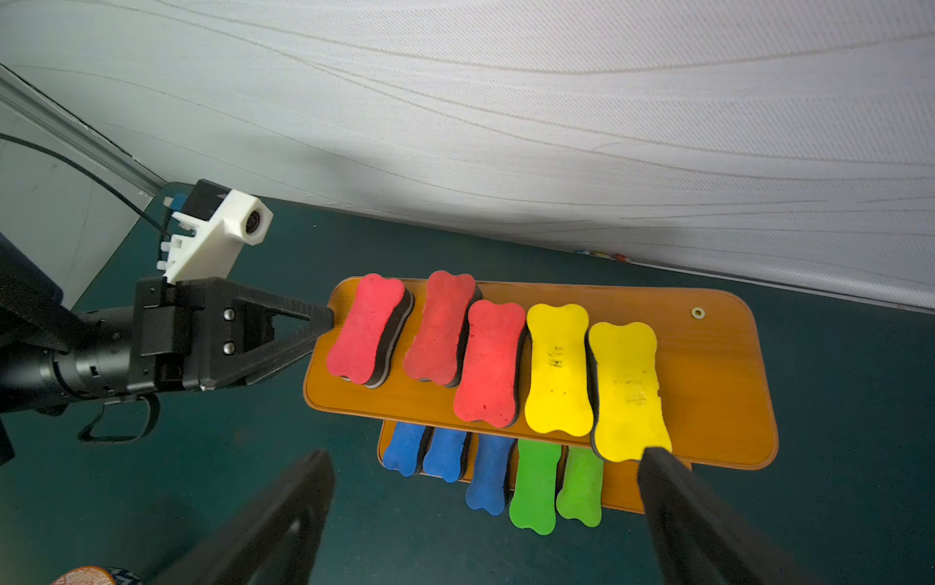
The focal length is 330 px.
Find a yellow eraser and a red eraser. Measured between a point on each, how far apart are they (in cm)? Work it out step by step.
Yellow eraser: at (556, 403), depth ≈ 17.8 cm
Red eraser: at (488, 395), depth ≈ 19.1 cm
Difference in the image plane ≈ 3.6 cm
Depth difference = 19.1 - 17.8 = 1.3 cm
Straight-line distance = √(difference in the image plane² + depth difference²) = √(3.6² + 1.3²) = 3.8 cm
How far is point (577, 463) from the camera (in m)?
0.285
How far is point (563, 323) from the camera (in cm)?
19.5
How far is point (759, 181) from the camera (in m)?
0.270
